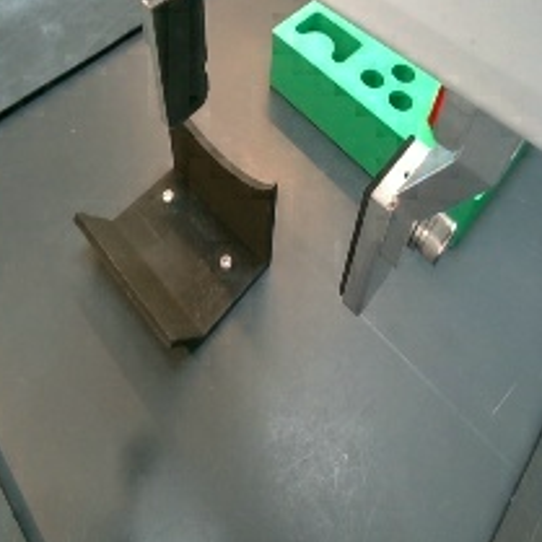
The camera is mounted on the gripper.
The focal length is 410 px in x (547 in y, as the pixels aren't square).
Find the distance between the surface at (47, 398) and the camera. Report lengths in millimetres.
about 285mm
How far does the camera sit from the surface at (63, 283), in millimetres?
about 325mm
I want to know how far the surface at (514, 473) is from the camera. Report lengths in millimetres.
about 287mm
